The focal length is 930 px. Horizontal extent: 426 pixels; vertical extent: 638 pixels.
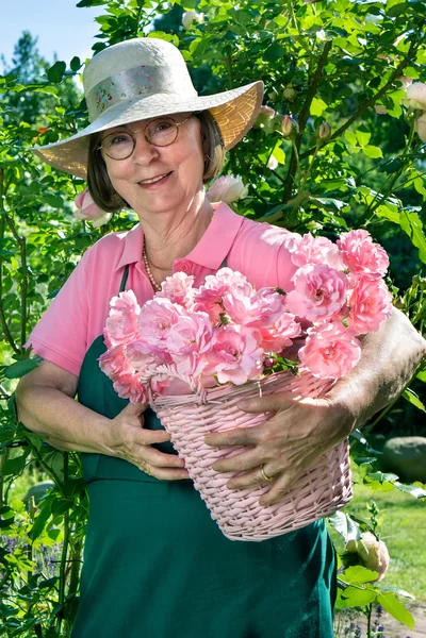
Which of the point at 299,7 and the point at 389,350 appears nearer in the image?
the point at 389,350

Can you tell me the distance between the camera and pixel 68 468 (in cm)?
278

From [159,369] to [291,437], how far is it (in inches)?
10.4

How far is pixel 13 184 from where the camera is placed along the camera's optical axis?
11.0ft

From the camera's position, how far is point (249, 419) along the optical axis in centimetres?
165

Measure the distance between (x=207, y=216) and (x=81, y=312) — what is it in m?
0.38

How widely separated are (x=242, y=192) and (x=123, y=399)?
0.78m

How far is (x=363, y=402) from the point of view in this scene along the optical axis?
178cm

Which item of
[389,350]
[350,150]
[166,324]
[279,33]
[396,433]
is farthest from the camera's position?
[396,433]

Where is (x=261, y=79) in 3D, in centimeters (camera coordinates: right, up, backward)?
(15, 74, -285)

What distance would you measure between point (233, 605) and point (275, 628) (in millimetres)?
108

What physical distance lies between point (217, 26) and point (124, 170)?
0.74 metres

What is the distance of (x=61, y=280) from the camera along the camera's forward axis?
127 inches

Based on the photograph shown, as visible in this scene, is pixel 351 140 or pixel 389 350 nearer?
pixel 389 350

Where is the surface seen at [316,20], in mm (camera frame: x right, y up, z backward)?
(283, 814, -2533)

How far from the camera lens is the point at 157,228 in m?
2.15

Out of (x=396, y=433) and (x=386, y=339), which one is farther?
(x=396, y=433)

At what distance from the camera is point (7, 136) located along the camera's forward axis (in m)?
3.14

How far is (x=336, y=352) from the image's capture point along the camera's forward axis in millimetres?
1615

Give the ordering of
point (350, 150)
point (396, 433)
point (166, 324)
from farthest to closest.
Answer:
point (396, 433) → point (350, 150) → point (166, 324)

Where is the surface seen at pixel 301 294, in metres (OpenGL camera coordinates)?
(0.15, 0.04, -1.61)

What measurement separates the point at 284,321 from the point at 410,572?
4.71 metres

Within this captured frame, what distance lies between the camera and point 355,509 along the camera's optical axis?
7684 millimetres
